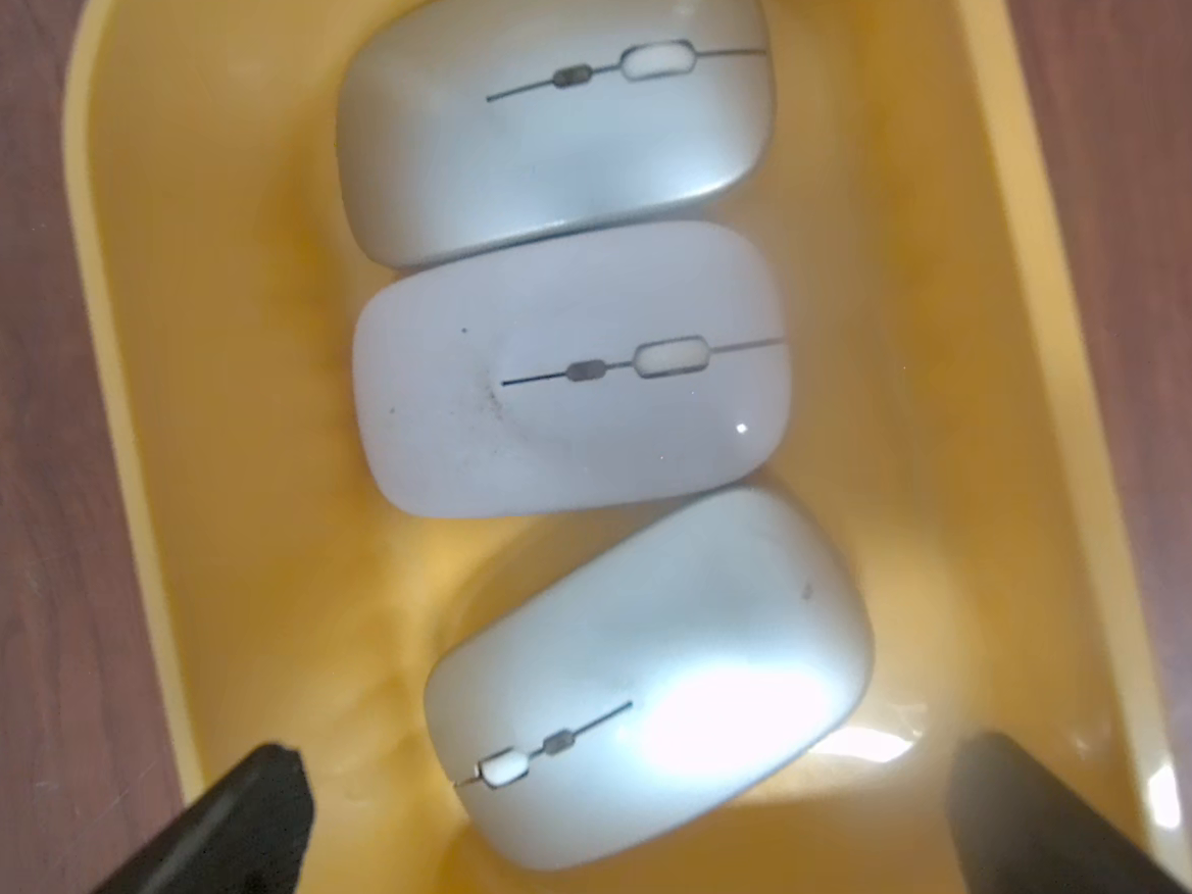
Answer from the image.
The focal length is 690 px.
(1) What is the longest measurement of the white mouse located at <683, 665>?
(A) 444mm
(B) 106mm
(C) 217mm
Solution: B
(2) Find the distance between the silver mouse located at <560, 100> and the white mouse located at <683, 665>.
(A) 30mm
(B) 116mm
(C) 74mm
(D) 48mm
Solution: B
